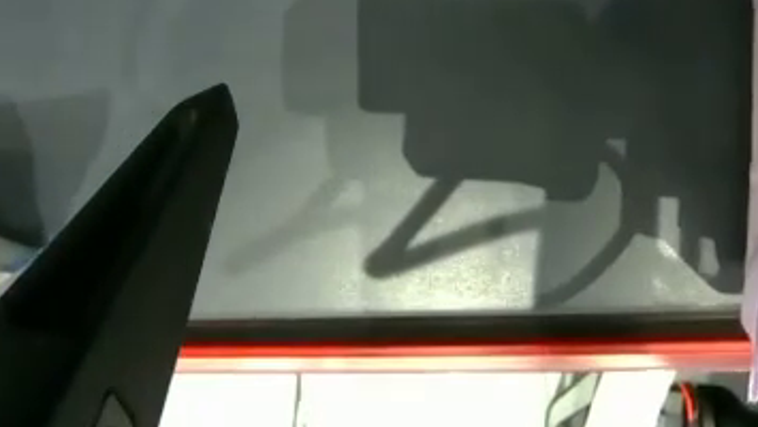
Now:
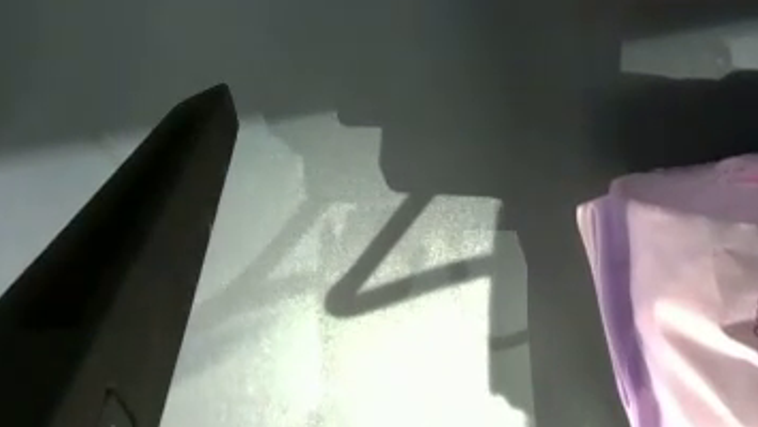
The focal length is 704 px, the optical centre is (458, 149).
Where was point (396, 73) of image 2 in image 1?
out of view
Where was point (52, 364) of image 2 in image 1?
on the gripper
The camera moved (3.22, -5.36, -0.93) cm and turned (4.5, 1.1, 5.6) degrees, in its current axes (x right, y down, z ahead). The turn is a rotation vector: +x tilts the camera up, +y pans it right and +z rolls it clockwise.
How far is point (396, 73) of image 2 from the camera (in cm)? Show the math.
Same point in image 1: out of view, so can't triangulate
Estimated depth ≈ 21.1 cm
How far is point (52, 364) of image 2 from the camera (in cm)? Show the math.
Same point in image 1: it moves with the camera, so can't triangulate
Estimated depth ≈ 7.4 cm
